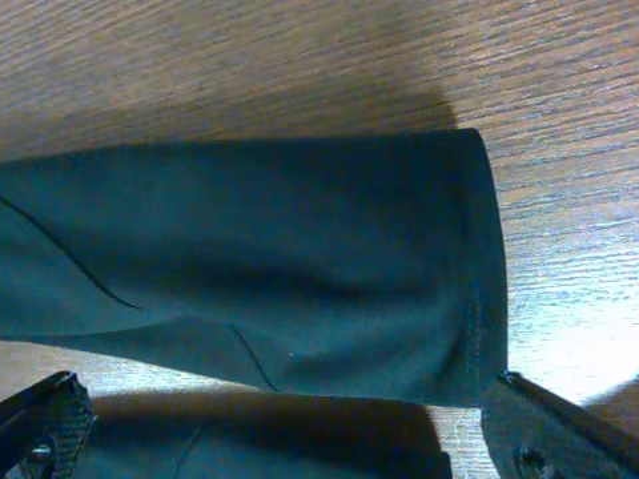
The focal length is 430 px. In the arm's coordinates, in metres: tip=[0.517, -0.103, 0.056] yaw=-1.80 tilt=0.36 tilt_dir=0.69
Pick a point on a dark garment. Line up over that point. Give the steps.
Dark garment: at (274, 265)
Going straight down, the gripper lands at: (328, 312)
Gap right in the picture ≈ -0.018 m
Gap up in the picture ≈ 0.013 m
Picture right, in the arm's axes = (cos(yaw), sin(yaw)) = (cos(-1.80), sin(-1.80)) = (-0.227, -0.974)
Picture up, in the arm's axes = (-sin(yaw), cos(yaw)) = (0.974, -0.227)
Move = gap right × picture right + gap up × picture up = -0.018 × (-0.227, -0.974) + 0.013 × (0.974, -0.227) = (0.017, 0.015) m
New position = tip + move = (0.517, -0.103) + (0.017, 0.015) = (0.534, -0.088) m
Distance to move = √(0.017² + 0.015²) = 0.023 m
Lined up before moving (within 0.02 m)? 0.023 ≥ 0.02, so no
